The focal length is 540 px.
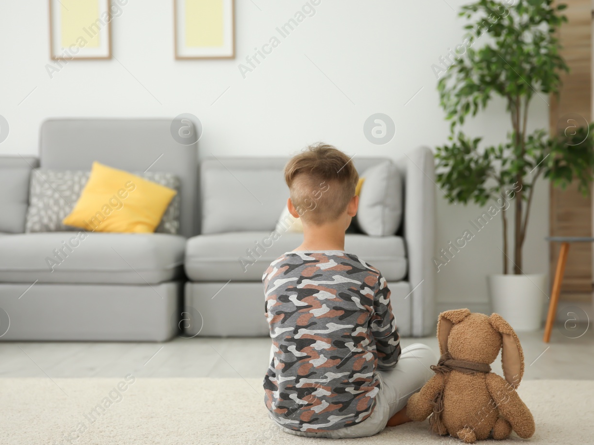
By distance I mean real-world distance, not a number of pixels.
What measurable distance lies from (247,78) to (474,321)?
241cm

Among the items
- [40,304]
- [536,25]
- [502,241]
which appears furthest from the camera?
[502,241]

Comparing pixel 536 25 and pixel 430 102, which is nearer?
pixel 536 25

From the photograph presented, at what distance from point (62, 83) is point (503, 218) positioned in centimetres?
269

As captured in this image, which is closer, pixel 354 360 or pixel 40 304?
pixel 354 360

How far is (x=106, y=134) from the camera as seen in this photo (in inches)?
120

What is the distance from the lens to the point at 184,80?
3243mm

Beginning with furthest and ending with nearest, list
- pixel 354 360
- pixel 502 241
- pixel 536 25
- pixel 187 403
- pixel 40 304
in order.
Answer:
1. pixel 502 241
2. pixel 536 25
3. pixel 40 304
4. pixel 187 403
5. pixel 354 360

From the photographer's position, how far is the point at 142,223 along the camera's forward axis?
268 centimetres

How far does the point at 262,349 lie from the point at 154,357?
0.44 meters

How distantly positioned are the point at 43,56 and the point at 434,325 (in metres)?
2.75

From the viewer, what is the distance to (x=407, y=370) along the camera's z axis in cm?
130

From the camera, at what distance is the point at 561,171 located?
8.73 feet

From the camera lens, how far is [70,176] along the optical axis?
289 cm

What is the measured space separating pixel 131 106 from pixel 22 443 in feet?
7.94

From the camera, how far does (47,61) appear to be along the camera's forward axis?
3.25 m

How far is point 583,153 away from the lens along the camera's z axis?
2646mm

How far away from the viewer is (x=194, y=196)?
3123 mm

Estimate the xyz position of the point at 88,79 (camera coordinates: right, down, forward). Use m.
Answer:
(-1.26, -0.86, 3.24)

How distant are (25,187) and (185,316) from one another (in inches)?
50.3

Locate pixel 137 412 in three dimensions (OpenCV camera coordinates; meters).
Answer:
(-0.41, 0.50, 1.39)

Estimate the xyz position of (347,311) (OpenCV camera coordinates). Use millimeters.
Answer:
(102, 180, 1097)
